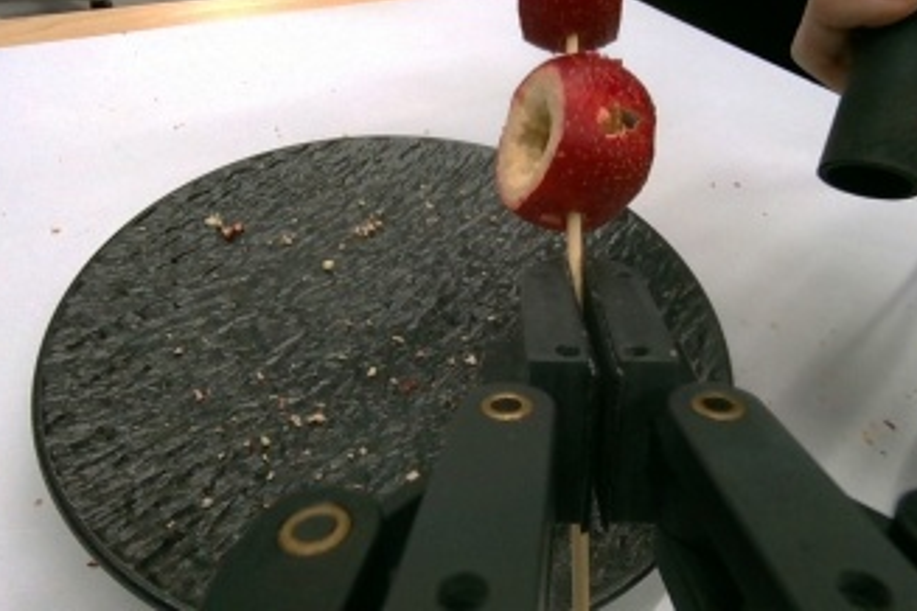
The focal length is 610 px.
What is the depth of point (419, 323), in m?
0.212
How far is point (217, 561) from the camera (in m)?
0.136
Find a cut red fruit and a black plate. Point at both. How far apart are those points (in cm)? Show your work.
Cut red fruit: pixel (576, 138), depth ≈ 8.9 cm
Black plate: pixel (259, 360), depth ≈ 18.8 cm
Offset in the image plane ≈ 9.9 cm
Depth offset = 18.8 − 8.9 = 9.9 cm
Total distance = √(offset in the image plane² + depth offset²) = √(9.9² + 9.9²) = 14.0 cm
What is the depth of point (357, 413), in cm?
18.1
